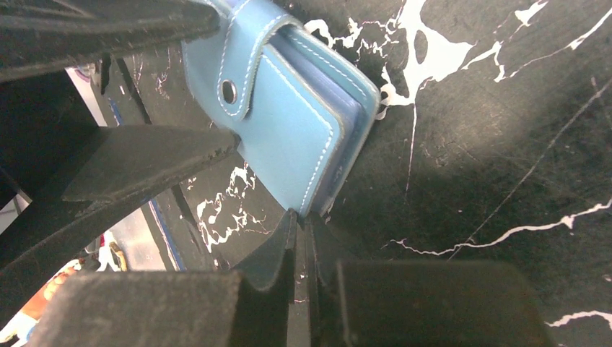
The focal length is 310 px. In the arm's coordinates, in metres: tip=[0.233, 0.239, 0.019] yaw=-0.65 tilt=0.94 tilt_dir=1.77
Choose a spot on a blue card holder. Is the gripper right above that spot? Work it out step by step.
Blue card holder: at (277, 90)
Going straight down, the gripper lands at: (317, 210)
Error right in the image ≈ 0.006 m, after correcting for the viewing angle (in raw pixels, the point is left of the landing spot)
Error up in the image ≈ 0.058 m
Image right, in the arm's axes = (cos(yaw), sin(yaw)) = (cos(-0.65), sin(-0.65)) = (0.796, -0.605)
Image up, in the arm's axes = (-sin(yaw), cos(yaw)) = (0.605, 0.796)
Move = error right * image right + error up * image up = 0.006 * (0.796, -0.605) + 0.058 * (0.605, 0.796) = (0.040, 0.043) m
Goal = tip + move = (0.233, 0.239) + (0.040, 0.043) = (0.273, 0.282) m
Length of the move = sqrt(0.040^2 + 0.043^2) = 0.059 m
Lined up (within 0.02 m)? 0.059 >= 0.02, so no
